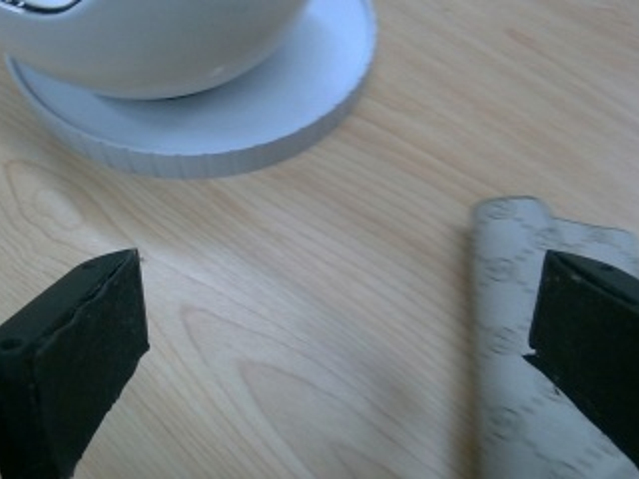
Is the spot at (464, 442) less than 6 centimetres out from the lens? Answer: No
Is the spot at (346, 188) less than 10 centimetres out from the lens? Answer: No
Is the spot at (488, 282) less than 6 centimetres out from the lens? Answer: No
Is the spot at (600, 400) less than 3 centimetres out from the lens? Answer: No
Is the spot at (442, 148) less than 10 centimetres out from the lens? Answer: No
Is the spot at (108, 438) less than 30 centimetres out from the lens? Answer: Yes
